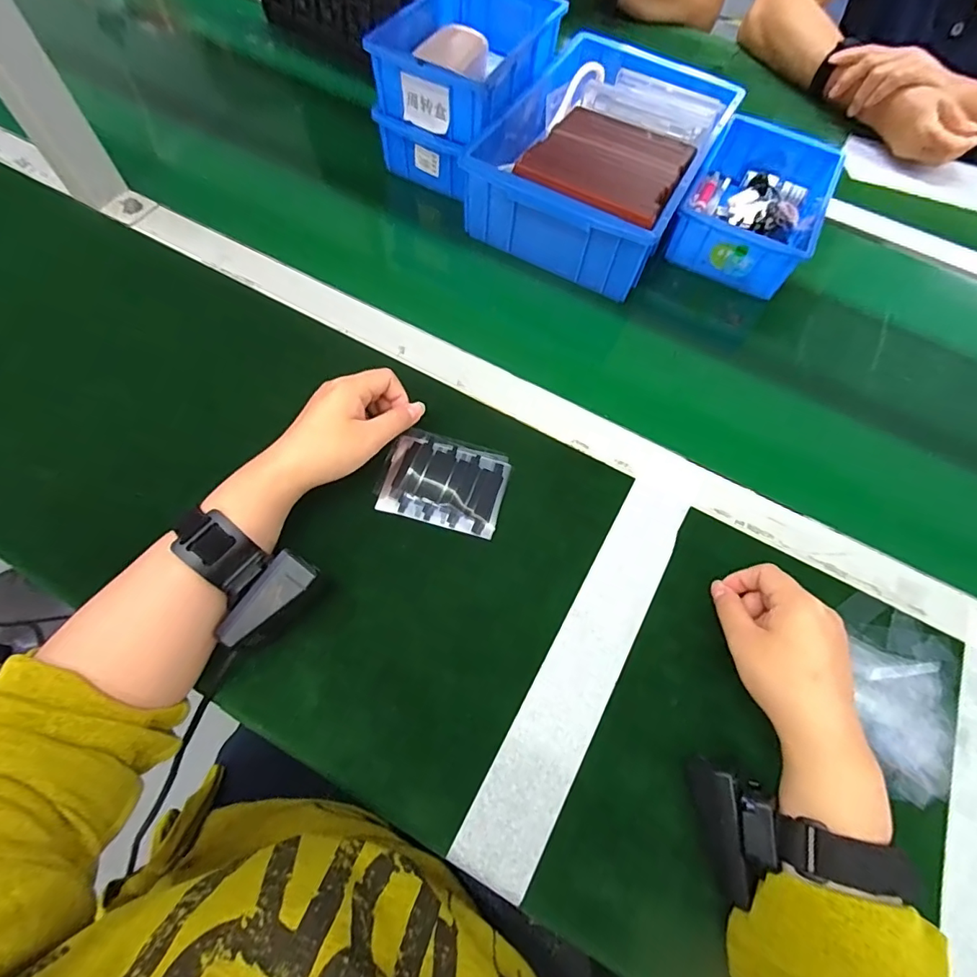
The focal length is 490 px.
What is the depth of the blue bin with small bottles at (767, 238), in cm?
53.9
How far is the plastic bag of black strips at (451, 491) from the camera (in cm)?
39.8
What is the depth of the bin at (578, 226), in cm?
53.7
